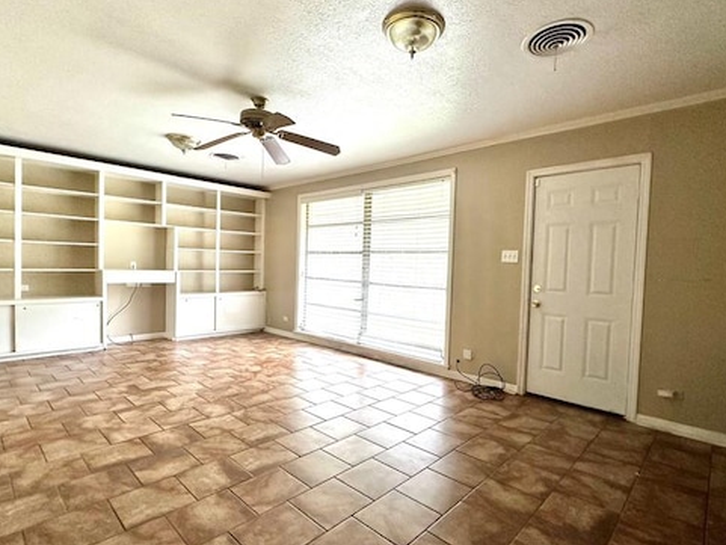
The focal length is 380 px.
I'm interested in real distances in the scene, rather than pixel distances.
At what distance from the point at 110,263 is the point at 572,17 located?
6215 mm

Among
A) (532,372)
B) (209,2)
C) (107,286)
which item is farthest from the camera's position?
(107,286)

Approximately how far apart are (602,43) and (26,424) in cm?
468

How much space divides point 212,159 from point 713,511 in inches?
228

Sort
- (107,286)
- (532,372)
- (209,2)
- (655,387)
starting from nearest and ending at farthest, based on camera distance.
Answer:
(209,2) < (655,387) < (532,372) < (107,286)

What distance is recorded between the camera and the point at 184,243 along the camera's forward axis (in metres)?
6.57

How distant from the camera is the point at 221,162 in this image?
17.6 ft

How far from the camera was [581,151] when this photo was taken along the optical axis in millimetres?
3425

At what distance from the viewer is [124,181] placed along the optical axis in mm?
5806

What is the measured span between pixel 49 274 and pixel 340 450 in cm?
499

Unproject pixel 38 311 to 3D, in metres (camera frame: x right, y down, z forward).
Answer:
(-3.96, 0.49, 4.75)

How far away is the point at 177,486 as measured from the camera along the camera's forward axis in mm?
2135

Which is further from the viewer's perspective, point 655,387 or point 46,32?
point 655,387

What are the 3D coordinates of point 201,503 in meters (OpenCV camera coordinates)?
(-0.84, 1.21, 1.99)

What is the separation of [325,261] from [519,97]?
3.78 meters

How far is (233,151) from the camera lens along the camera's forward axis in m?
4.79

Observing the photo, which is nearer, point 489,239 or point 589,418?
point 589,418

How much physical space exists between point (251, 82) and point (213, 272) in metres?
4.45

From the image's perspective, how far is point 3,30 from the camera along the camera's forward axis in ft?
7.70

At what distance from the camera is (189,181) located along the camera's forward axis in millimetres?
6006

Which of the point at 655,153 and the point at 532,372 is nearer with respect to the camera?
the point at 655,153

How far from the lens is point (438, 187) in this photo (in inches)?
180

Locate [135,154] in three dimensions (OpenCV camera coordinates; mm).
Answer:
(-2973, -1533, 5103)
